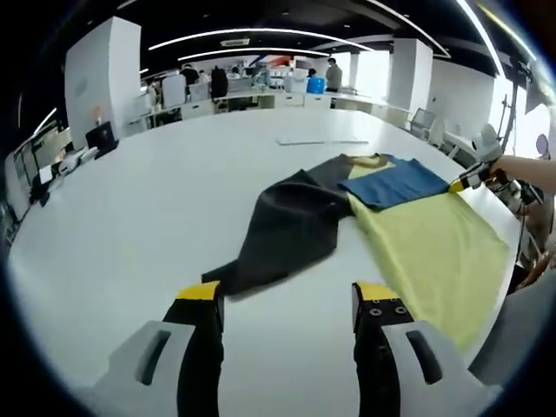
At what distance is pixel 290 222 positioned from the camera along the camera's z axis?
0.761 ft

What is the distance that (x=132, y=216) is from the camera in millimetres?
234

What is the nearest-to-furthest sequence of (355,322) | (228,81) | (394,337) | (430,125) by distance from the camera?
(394,337) < (355,322) < (430,125) < (228,81)

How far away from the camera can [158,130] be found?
69.3 cm

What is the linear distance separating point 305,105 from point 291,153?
2161mm

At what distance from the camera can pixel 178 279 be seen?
164mm

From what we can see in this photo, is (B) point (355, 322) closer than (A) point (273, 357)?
Yes

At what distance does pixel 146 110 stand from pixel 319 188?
2463 millimetres

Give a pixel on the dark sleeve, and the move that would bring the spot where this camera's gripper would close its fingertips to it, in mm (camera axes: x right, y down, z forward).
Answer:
[282, 230], offset (-2, -20, 98)

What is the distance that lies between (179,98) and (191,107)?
0.740 ft

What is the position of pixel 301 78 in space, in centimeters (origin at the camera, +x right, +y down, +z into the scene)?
(20.1, -171.8, 205.5)

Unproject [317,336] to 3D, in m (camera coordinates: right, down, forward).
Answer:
(0.027, 0.113, 0.128)

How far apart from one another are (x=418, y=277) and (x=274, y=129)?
577mm

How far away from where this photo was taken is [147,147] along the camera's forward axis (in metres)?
0.51

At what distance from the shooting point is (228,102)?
9.090 feet

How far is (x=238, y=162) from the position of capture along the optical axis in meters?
0.38

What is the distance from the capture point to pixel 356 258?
0.20 metres

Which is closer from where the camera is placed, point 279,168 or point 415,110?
point 279,168
